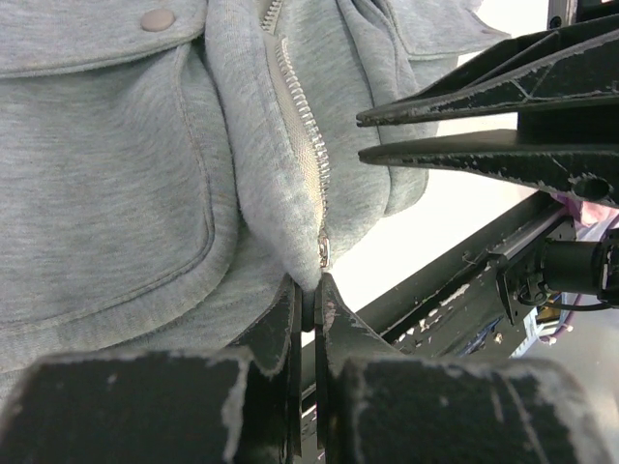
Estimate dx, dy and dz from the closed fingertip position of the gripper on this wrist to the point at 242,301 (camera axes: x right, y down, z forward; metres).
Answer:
(-0.030, 0.011, 0.016)

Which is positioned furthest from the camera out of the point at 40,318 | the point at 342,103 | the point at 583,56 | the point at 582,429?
the point at 342,103

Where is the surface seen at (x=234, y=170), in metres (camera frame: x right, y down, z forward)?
(-0.033, -0.025, 0.154)

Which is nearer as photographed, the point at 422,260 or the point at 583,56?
the point at 583,56

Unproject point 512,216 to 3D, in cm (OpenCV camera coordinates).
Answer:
(23.6, -1.8, 44.9)

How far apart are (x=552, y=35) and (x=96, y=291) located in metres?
0.199

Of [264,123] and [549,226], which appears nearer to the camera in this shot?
[264,123]

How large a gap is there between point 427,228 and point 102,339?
28.4 cm

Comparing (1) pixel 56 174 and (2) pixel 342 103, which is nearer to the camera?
(1) pixel 56 174

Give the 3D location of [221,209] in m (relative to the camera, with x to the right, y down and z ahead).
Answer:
(-0.038, -0.009, 0.154)

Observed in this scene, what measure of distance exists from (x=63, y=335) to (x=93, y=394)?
132 mm

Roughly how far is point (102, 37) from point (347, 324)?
0.172 meters

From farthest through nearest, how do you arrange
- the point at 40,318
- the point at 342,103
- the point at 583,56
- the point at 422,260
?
the point at 422,260 → the point at 342,103 → the point at 40,318 → the point at 583,56

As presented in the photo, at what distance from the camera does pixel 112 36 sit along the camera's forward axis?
17.1cm

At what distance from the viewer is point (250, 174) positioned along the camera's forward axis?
13.1 cm

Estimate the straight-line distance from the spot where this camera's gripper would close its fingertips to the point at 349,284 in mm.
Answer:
152

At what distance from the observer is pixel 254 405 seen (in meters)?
0.045

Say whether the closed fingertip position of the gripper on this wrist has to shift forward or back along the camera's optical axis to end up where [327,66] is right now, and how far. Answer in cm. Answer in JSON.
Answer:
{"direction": "forward", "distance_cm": 7.3}

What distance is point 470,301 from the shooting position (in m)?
0.389

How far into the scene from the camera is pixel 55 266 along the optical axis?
14.3 cm

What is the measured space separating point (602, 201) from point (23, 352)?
0.667 ft

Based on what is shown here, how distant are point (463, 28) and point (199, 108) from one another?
19.5 centimetres

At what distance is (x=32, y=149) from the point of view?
156 millimetres

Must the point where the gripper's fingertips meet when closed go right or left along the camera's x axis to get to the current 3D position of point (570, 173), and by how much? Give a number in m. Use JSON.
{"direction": "right", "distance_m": 0.085}

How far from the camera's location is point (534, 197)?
1.584 ft

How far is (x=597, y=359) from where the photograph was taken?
0.578 m

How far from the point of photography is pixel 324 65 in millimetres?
222
